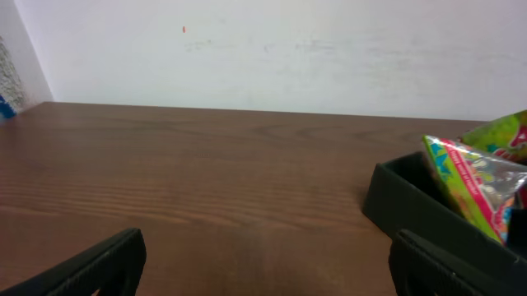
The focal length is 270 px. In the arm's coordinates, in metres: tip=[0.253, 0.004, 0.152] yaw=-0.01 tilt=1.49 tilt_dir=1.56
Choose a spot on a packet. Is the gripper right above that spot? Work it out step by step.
Packet: at (482, 168)
Going straight down, the gripper lands: below the picture
Offset right in the picture ≈ 0.199 m
Offset up in the picture ≈ 0.133 m
Picture right, in the arm's axes = (cos(yaw), sin(yaw)) = (cos(-0.01), sin(-0.01)) = (1.000, -0.010)
Picture up, in the arm's axes = (-sin(yaw), cos(yaw)) = (0.010, 1.000)
Move = offset right * picture right + offset up * picture up = 0.199 * (1.000, -0.010) + 0.133 * (0.010, 1.000) = (0.200, 0.131) m
New position = tip + move = (0.253, 0.004) + (0.200, 0.131) = (0.453, 0.135) m
Distance to move = sqrt(0.200^2 + 0.131^2) = 0.239 m
Lined up (within 0.02 m)? 0.239 >= 0.02, so no
